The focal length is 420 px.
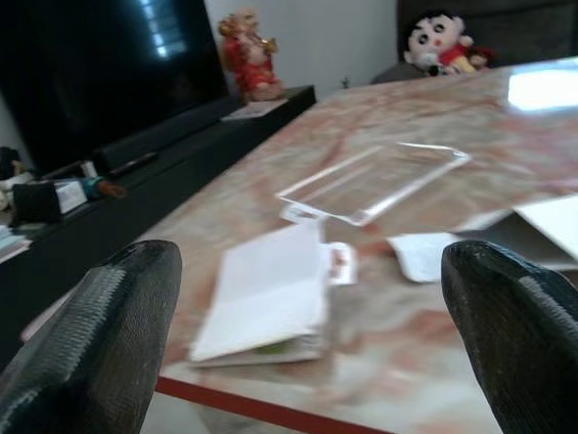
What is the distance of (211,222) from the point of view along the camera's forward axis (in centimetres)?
44.9

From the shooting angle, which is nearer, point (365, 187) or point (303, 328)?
point (303, 328)

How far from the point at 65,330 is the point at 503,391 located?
7.6cm

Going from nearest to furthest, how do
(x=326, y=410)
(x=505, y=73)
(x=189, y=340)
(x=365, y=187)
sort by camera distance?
(x=326, y=410)
(x=189, y=340)
(x=365, y=187)
(x=505, y=73)

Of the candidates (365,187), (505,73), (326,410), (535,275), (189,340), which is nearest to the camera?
(535,275)

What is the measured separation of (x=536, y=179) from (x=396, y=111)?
369mm

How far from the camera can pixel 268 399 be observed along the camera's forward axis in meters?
0.227

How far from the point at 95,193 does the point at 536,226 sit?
1.118 meters

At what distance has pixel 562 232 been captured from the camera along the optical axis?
0.809 ft

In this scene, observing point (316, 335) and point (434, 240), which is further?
point (434, 240)

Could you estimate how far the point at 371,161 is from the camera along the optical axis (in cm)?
51.0

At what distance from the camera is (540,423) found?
6.7cm

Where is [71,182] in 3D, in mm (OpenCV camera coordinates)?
(-575, -90, 1089)

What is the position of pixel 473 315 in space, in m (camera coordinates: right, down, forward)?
(0.039, 0.021, 0.087)

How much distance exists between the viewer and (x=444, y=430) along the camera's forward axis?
190 millimetres

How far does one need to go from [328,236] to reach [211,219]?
0.510 ft

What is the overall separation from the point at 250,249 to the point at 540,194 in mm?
252

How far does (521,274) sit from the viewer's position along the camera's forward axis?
0.076 metres

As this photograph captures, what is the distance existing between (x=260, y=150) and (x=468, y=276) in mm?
602

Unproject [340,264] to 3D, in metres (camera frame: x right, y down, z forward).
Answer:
(0.037, 0.035, 0.304)

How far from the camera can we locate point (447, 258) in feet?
0.329

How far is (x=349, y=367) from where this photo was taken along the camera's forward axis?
9.18 inches
